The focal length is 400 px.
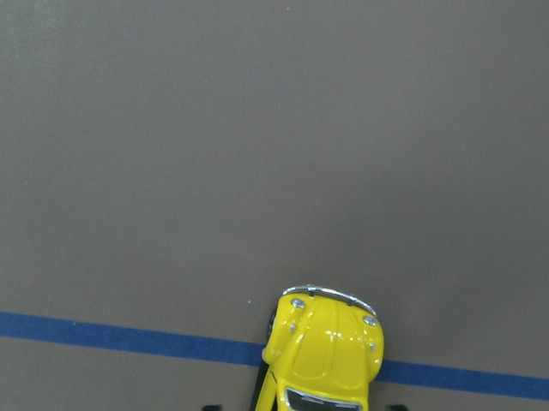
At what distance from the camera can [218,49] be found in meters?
0.190

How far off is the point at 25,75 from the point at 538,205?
0.254m

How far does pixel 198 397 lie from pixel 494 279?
15.1 cm

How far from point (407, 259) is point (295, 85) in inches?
3.95

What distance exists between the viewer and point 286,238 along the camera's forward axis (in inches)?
7.30

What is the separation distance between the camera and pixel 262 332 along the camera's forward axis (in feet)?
0.590

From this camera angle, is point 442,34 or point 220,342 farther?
point 442,34

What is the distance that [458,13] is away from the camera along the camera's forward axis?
208 millimetres

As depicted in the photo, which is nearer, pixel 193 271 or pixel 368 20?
pixel 193 271

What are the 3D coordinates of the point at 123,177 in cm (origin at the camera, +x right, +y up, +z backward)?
(-6.8, 1.3, -17.9)

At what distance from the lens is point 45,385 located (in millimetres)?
167

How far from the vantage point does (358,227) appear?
0.190m

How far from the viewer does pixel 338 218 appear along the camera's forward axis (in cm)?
18.9

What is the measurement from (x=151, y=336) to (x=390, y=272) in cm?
11.3

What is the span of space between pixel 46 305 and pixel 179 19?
0.470 ft

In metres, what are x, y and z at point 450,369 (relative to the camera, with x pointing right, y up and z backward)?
(0.083, -0.077, -0.188)

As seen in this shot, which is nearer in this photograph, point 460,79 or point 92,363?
point 92,363

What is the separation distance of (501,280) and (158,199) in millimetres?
170

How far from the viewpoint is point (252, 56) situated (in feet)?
0.630

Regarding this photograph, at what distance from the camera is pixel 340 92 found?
19.6 cm

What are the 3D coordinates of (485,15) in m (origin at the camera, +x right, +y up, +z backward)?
(0.111, 0.101, -0.209)
